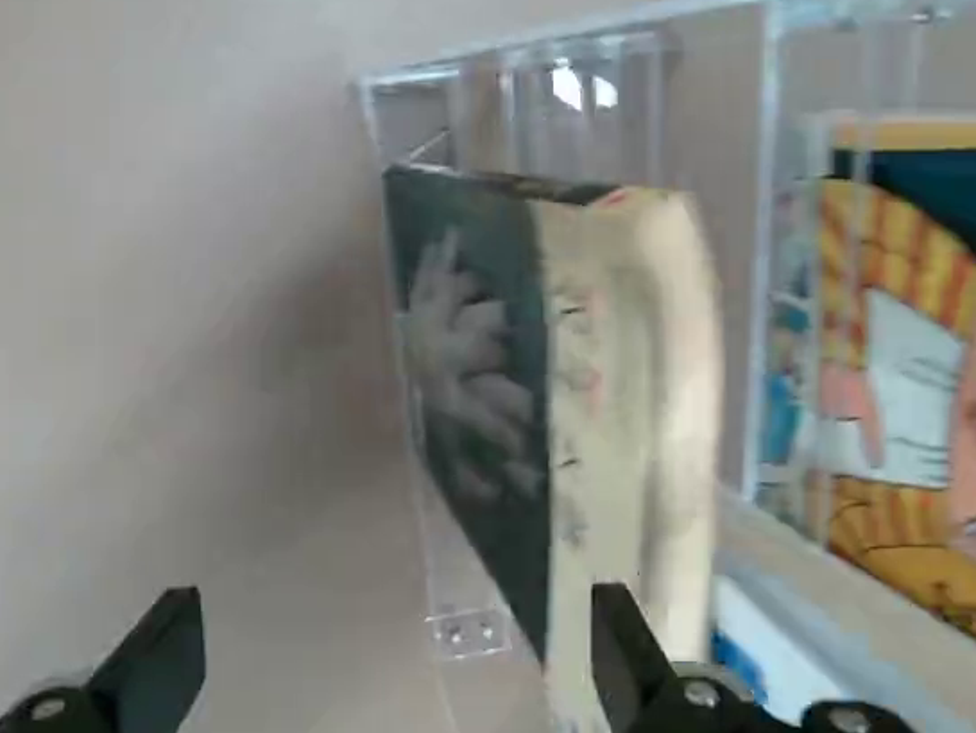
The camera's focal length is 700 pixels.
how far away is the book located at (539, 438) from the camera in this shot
21.4 centimeters.

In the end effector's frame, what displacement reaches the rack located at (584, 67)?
7.6 centimeters to the right, then 16.7 centimeters up, then 19.3 centimeters forward.

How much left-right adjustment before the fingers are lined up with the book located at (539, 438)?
3.9 centimeters to the right.

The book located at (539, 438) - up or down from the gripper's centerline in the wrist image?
Up.

